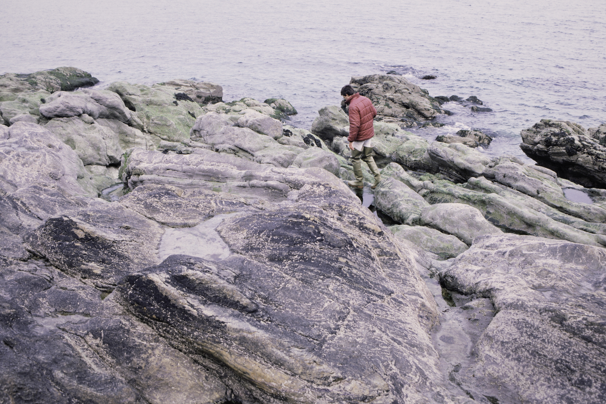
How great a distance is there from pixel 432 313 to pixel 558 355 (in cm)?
238

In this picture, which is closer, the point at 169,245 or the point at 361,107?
the point at 169,245

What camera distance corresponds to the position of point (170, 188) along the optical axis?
395 inches

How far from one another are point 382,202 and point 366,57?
40393 millimetres

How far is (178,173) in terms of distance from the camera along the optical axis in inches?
478

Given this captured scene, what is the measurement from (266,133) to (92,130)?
814 centimetres

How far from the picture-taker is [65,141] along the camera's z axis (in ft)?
53.7

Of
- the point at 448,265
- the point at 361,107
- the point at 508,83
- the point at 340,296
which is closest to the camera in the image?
the point at 340,296

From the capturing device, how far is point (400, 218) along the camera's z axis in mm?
13918

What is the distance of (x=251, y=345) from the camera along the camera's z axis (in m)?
5.69

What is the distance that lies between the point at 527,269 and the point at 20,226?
423 inches

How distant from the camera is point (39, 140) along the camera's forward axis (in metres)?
12.6

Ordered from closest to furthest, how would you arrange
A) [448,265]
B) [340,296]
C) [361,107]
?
[340,296] → [448,265] → [361,107]

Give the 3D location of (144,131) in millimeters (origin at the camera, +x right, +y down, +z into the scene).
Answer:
(-9116, -4029, 21665)

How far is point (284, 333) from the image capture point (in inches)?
231

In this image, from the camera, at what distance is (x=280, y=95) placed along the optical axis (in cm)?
3674

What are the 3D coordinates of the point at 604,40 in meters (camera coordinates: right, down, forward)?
(42.16, -22.48, 53.02)

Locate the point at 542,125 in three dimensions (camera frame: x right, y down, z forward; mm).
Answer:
(14091, -4502, 22257)

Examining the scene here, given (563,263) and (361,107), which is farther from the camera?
(361,107)

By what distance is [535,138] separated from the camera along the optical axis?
21441 mm

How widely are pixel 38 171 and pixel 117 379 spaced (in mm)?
8148

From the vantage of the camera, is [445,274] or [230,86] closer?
[445,274]

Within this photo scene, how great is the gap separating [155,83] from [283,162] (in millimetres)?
27782
